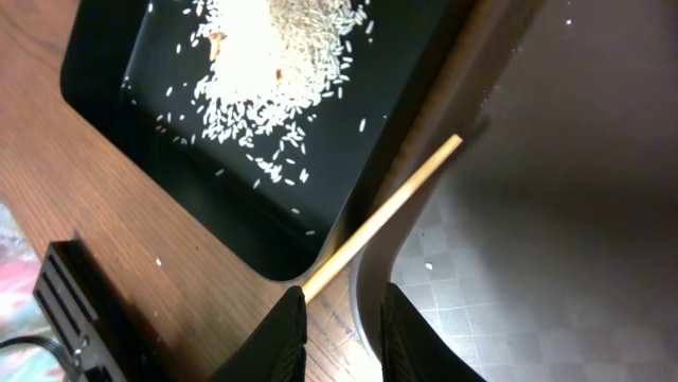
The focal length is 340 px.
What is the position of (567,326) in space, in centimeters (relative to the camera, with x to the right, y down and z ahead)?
(9.1, 5.4, 13.3)

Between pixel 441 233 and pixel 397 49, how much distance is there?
0.307 feet

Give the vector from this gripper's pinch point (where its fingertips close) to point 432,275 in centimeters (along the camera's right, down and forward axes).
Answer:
(4.5, 0.5, 6.4)

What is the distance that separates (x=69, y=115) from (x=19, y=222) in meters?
0.15

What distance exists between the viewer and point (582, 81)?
13.5 cm

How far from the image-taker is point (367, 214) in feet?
0.55

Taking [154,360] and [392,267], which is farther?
[154,360]

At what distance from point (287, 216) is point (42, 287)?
272 millimetres

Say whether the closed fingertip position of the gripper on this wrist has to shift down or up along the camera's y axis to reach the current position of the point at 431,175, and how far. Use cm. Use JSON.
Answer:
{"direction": "up", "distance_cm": 4.1}

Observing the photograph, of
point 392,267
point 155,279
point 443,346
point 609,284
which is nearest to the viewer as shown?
point 443,346

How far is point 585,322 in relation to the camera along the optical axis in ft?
0.43

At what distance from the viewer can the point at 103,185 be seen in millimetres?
304

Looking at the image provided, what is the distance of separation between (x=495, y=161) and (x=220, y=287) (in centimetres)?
18.2

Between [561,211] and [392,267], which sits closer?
[561,211]

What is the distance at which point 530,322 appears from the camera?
0.14 meters

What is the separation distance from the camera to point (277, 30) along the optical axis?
0.687 feet

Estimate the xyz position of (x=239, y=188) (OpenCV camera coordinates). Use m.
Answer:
(-0.061, -0.001, 0.219)

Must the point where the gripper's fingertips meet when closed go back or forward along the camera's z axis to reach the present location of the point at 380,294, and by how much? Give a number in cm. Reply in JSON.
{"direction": "forward", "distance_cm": 7.4}

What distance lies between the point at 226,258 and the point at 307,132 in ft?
0.33

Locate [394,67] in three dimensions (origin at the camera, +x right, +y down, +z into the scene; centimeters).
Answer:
(3.0, -6.1, 17.3)

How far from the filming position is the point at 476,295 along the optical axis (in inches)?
5.89

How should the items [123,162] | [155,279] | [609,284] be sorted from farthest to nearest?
1. [123,162]
2. [155,279]
3. [609,284]

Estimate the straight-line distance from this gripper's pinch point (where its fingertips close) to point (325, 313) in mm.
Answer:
99

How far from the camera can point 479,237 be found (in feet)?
0.49

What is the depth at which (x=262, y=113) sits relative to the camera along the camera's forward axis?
0.696 feet

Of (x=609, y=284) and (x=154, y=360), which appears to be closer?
(x=609, y=284)

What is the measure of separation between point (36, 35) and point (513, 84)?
1.621 feet
